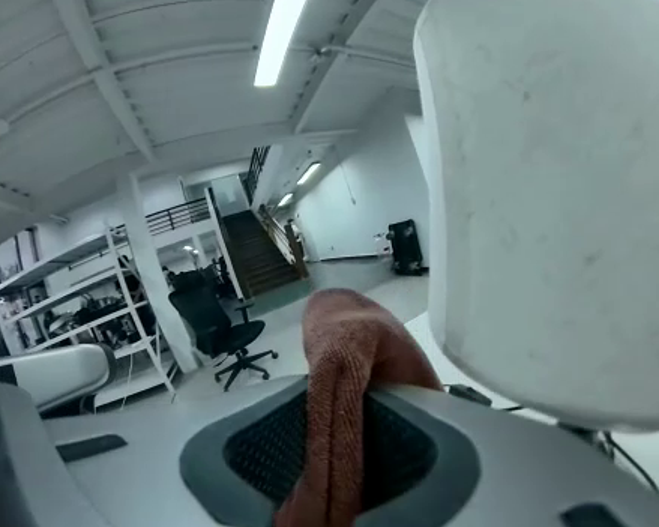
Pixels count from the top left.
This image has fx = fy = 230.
The camera depth at pixel (156, 292) is 232cm.
From the camera's viewpoint, the farther of pixel (361, 283) and pixel (153, 99) is pixel (361, 283).
Along the camera's viewing axis, pixel (382, 215) is 384cm out.
